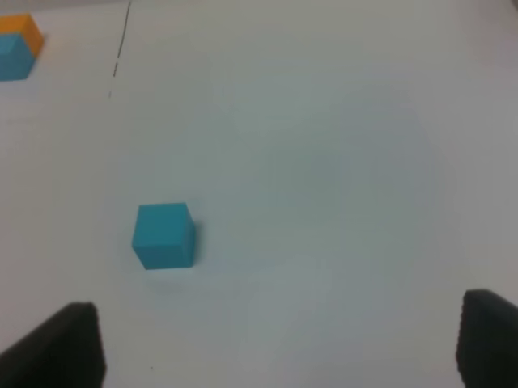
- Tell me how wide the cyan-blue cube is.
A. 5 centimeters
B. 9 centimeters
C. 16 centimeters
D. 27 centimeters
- A
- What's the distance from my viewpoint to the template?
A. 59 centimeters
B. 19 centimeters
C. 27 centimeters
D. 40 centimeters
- A
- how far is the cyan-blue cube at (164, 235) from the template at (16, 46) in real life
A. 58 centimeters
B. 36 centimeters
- B
